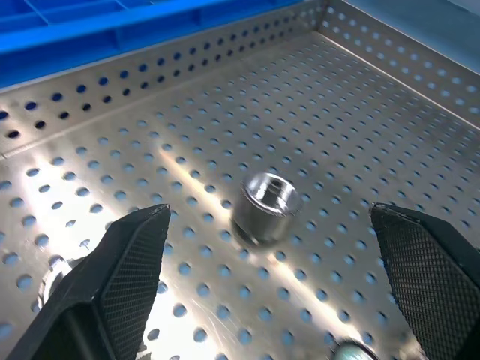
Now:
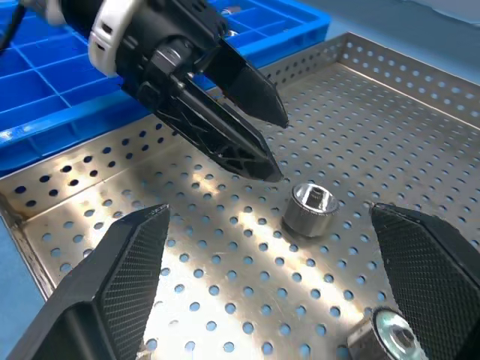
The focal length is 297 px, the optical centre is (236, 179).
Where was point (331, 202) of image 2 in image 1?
[293, 197]
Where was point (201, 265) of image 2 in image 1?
hidden
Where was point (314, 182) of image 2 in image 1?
[276, 171]
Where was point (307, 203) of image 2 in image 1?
[261, 199]
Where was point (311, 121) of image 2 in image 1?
[280, 96]
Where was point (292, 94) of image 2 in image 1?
[262, 62]
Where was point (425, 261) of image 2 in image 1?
on the gripper
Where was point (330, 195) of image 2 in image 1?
[292, 188]
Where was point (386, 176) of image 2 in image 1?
[360, 167]
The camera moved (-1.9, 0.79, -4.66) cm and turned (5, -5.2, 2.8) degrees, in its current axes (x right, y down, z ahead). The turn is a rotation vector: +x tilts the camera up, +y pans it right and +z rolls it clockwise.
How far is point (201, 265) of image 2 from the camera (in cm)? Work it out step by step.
Same point in image 1: hidden, so can't triangulate
Depth: about 19.7 cm
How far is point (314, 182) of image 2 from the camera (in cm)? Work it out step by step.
Same point in image 1: (276, 171)
Lens distortion: small
Corrected for the turn = (276, 171) rotated by (-5, 5.2, -2.8) degrees = (304, 194)
Disparity in y = 194 - 182 = 12 px
Pixels from centre = 194 - 179 = 15 px
Depth = (focal length * move down - pixels from centre * move ahead) / disparity = (297 * 0.79 - 15 * (-4.66)) / 12 = (234.63 - (-69.9)) / 12 = 304.53 / 12 = 25.4 cm
